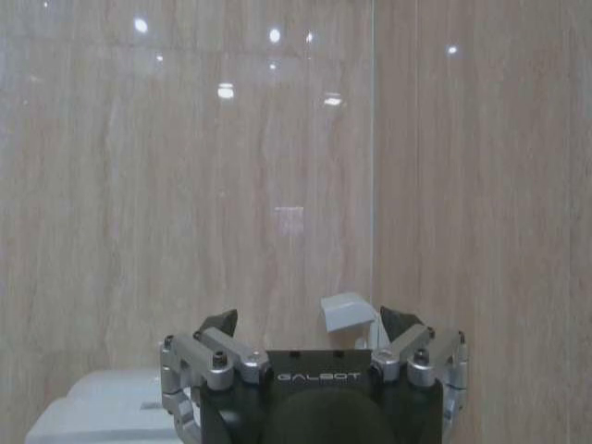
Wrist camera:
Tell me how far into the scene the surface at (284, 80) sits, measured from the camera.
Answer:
782 mm
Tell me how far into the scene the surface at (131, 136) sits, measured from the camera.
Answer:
748 mm
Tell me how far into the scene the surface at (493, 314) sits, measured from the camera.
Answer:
332 mm
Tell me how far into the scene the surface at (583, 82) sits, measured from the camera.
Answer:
242 mm
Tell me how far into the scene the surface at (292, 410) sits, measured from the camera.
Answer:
104 mm
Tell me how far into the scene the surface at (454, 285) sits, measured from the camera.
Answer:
408 mm
